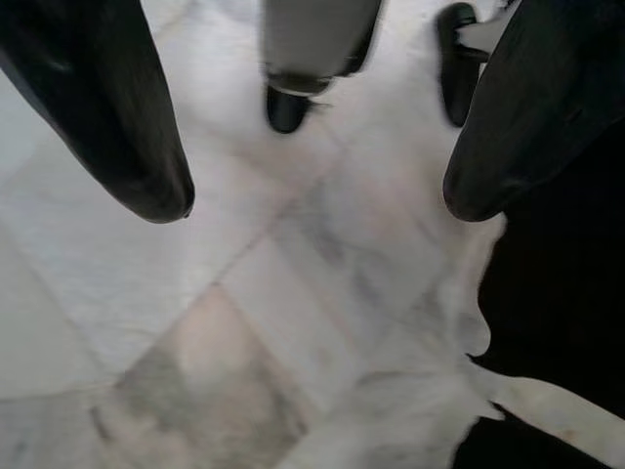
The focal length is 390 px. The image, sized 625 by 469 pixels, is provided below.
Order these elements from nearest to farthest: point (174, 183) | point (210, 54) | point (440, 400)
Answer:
point (174, 183), point (210, 54), point (440, 400)

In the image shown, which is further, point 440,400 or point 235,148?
point 440,400

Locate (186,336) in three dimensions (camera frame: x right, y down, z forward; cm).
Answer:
(-19.7, 14.9, 61.6)

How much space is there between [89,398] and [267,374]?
0.27 m

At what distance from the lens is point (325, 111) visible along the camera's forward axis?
60.3 centimetres

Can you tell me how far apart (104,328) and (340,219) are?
0.40m

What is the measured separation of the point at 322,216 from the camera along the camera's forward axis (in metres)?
0.63

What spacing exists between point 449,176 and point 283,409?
0.64 m

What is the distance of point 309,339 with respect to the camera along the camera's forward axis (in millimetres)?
652

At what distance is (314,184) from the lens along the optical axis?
622 mm

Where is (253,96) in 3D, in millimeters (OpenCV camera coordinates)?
(-86, -216, 580)

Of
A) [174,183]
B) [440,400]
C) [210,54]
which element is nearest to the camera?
[174,183]

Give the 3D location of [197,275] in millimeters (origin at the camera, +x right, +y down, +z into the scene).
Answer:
(-176, 52, 607)

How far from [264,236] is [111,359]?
0.983ft

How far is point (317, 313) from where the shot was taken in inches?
25.53

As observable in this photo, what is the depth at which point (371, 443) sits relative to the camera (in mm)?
739

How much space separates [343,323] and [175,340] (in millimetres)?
271

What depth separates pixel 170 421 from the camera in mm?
629

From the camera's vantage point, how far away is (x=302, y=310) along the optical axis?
2.109ft

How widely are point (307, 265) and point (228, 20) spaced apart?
37.9 centimetres

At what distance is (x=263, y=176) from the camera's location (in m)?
0.61

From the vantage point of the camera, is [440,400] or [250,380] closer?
[250,380]

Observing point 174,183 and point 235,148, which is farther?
point 235,148
